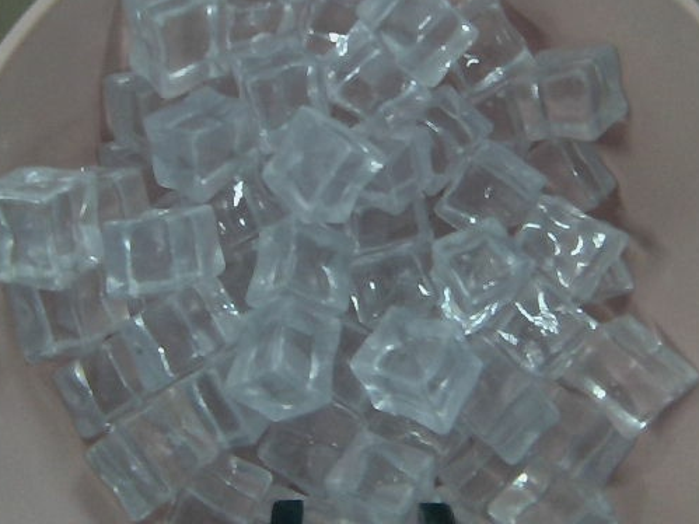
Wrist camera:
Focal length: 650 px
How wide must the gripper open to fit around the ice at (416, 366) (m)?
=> Around 0.033 meters
